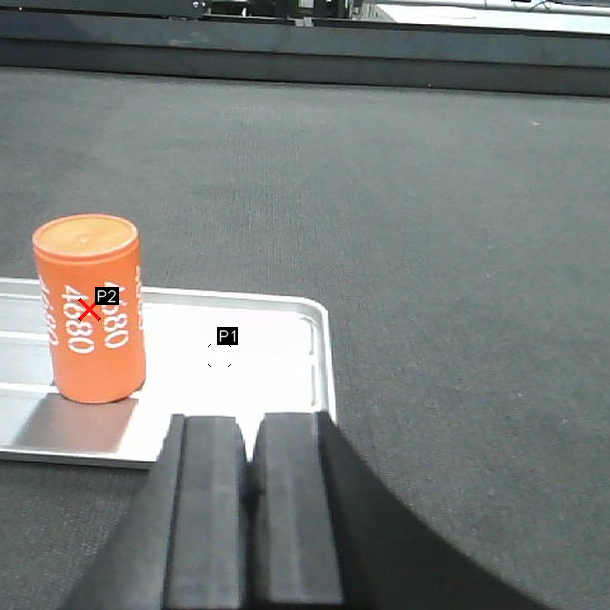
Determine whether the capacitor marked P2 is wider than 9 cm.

No.

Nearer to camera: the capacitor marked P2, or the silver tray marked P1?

The capacitor.

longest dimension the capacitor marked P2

9 cm.

